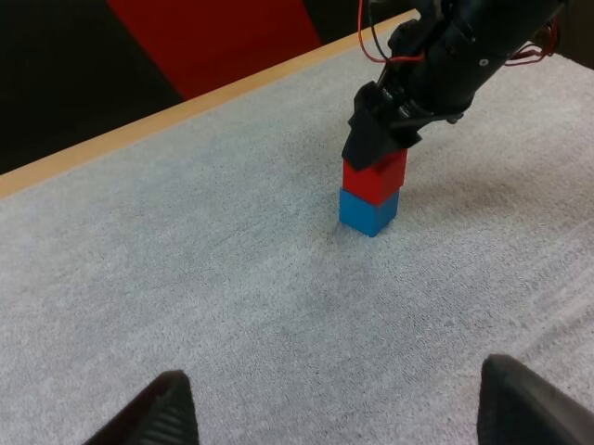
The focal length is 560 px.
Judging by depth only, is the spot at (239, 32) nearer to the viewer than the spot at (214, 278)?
no
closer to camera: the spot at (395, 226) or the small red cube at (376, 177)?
the small red cube at (376, 177)
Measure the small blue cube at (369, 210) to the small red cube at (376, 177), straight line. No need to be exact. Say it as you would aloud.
thirty-nine millimetres
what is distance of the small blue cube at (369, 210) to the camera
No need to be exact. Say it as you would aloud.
four hundred sixty-seven millimetres
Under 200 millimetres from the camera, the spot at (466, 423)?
no
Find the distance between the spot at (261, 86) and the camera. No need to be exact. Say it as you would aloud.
six hundred eighty-nine millimetres
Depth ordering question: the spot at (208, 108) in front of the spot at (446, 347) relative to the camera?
no
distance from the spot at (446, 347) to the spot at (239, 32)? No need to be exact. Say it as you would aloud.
seven hundred fifty-three millimetres
